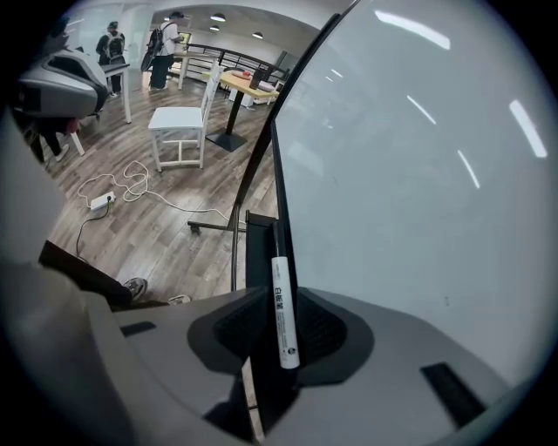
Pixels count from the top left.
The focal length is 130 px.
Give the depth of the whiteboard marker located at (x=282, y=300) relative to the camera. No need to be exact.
106 millimeters

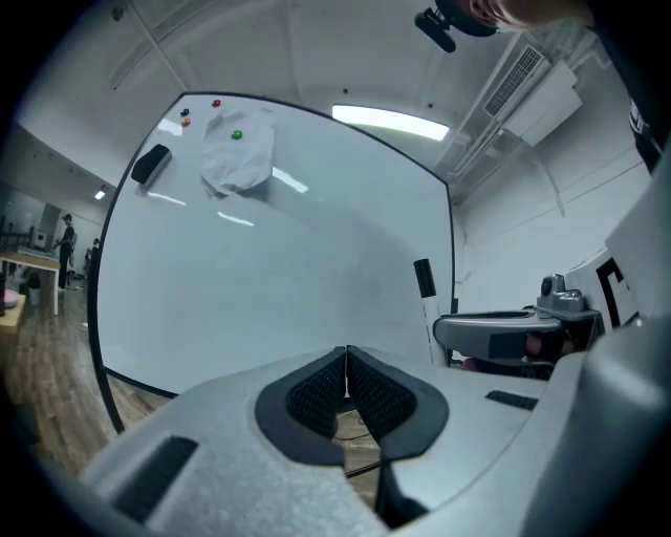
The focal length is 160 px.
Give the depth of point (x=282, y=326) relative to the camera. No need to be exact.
335 millimeters

